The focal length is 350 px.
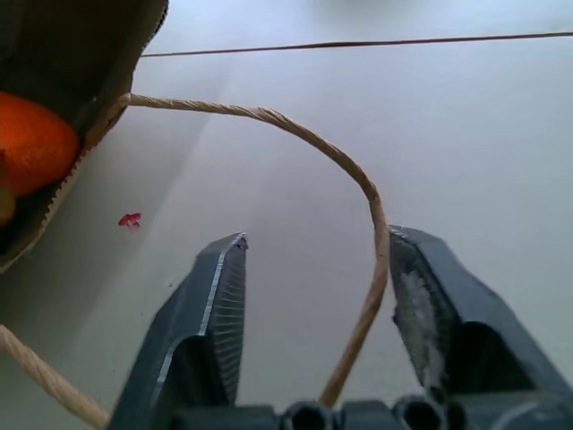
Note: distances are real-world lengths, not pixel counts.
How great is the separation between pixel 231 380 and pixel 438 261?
0.159 ft

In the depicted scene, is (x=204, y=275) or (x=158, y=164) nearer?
(x=204, y=275)

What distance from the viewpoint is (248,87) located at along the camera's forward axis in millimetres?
203

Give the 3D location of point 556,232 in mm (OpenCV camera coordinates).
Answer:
(97, 5, 125)

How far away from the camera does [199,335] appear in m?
0.06

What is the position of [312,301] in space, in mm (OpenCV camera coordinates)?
(11, 31, 132)

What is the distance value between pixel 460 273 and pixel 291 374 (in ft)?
0.22

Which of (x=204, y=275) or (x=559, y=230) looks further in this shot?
(x=559, y=230)

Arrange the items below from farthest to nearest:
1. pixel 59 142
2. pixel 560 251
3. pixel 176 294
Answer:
pixel 59 142, pixel 560 251, pixel 176 294

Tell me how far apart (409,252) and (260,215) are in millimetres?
89

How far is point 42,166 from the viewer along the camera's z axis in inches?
6.23

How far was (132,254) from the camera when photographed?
6.64 inches

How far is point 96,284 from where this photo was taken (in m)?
0.17

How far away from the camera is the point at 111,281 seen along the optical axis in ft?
0.54

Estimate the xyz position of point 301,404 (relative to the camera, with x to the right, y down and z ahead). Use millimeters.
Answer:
(3, 32, 61)

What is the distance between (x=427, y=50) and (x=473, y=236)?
0.354 feet

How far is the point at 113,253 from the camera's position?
172mm

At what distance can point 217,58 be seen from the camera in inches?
8.80

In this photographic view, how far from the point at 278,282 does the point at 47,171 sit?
0.12 m

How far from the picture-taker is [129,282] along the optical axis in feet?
0.53

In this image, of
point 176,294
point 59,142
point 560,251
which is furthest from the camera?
point 59,142

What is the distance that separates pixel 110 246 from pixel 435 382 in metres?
0.16

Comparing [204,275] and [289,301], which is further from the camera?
[289,301]
